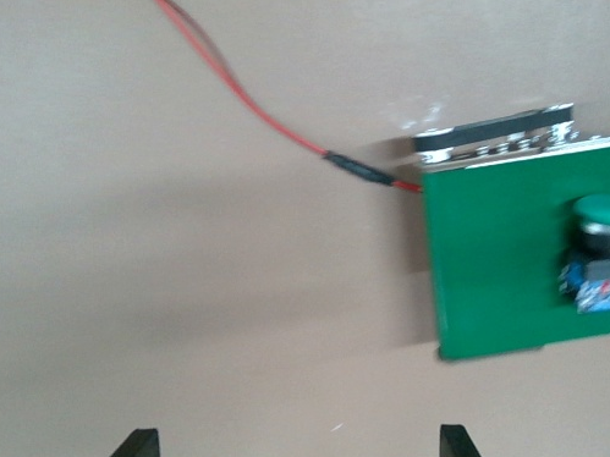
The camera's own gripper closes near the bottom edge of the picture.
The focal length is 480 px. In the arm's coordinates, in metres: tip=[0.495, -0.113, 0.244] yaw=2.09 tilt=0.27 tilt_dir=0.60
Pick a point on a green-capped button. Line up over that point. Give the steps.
Green-capped button: at (604, 209)
Spot straight below the gripper: (312, 228)
Gap right in the picture ≈ 0.201 m
Gap up in the picture ≈ 0.031 m
Picture right, in the arm's axes = (cos(yaw), sin(yaw)) = (cos(2.09), sin(2.09)) = (-0.496, 0.868)
Picture up, in the arm's axes = (-sin(yaw), cos(yaw)) = (-0.868, -0.496)
Move = gap right × picture right + gap up × picture up = 0.201 × (-0.496, 0.868) + 0.031 × (-0.868, -0.496) = (-0.127, 0.159) m
New position = tip + move = (0.495, -0.113) + (-0.127, 0.159) = (0.368, 0.046) m
Length of the move = √((-0.127)² + 0.159²) = 0.203 m
Already lined up (within 0.02 m)? 0.203 ≥ 0.02, so no
